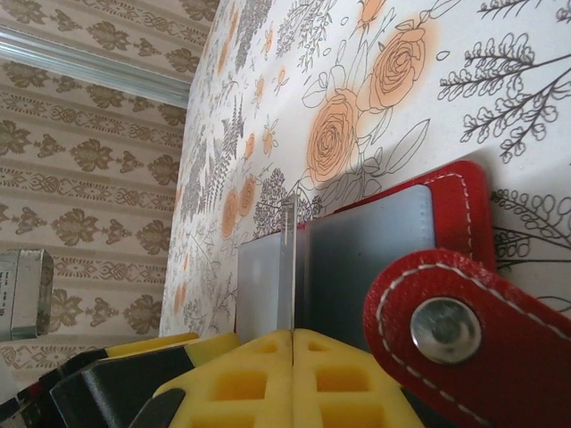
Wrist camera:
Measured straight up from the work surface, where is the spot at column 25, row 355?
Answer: 18cm
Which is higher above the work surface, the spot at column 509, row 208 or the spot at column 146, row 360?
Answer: the spot at column 146, row 360
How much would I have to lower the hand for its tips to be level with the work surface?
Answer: 3cm
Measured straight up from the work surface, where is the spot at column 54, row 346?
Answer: 15cm
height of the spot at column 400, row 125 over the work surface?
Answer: 0cm
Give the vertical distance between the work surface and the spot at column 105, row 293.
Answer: 9cm
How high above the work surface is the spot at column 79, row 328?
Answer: 12cm
